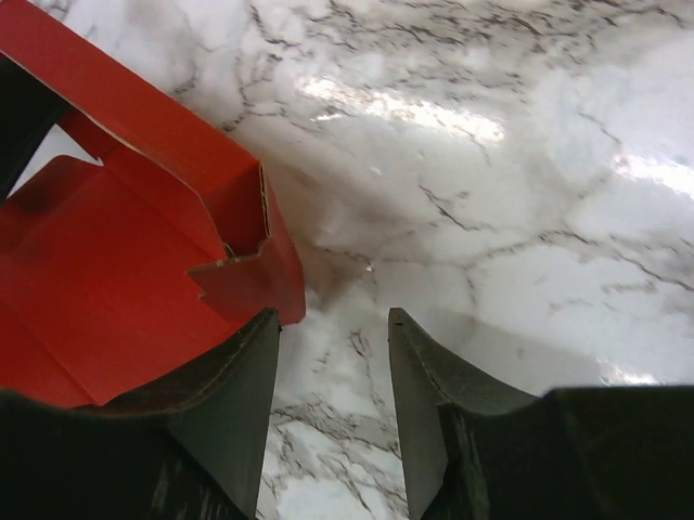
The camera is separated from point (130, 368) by nineteen centimetres.
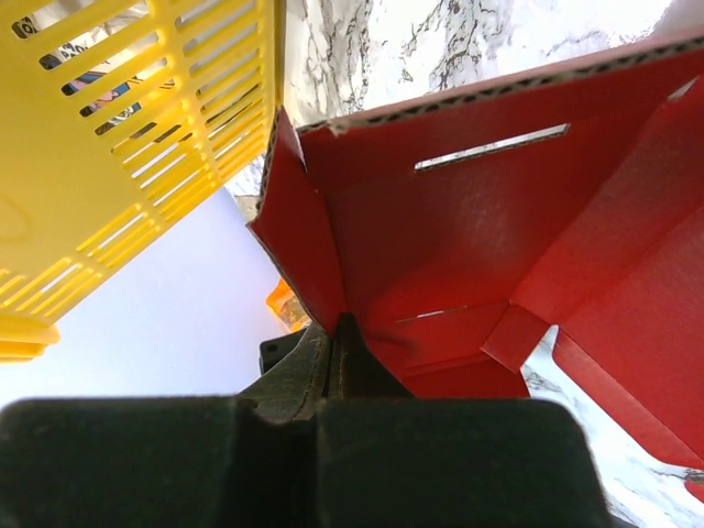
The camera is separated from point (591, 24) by eleven centimetres.
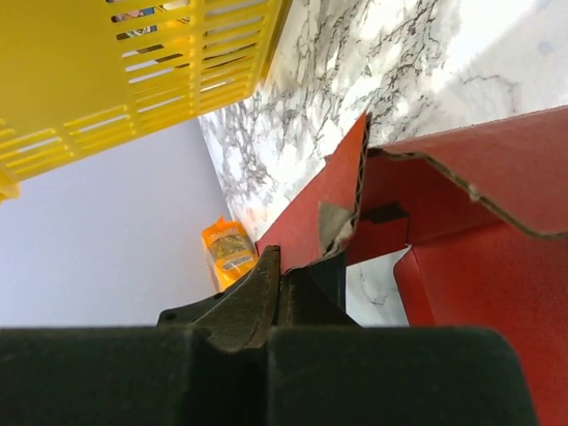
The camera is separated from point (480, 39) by thirteen centimetres.
